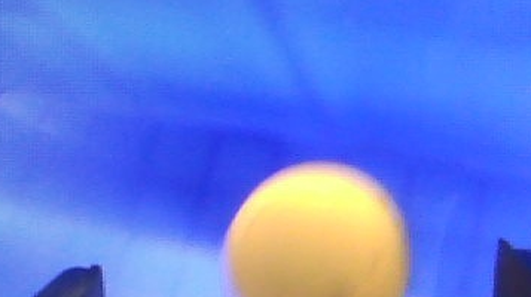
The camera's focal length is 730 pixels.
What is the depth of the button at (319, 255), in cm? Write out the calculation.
Real span ~ 3.6 cm
Edges: (225, 255), (409, 255)
Span in pixels = 409 - 225 = 184 px
Depth = focal length * real span / span in pixels = 730 * 3.6 / 184 = 14.3 cm
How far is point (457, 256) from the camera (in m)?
0.204
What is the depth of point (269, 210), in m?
0.142
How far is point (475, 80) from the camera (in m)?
0.155
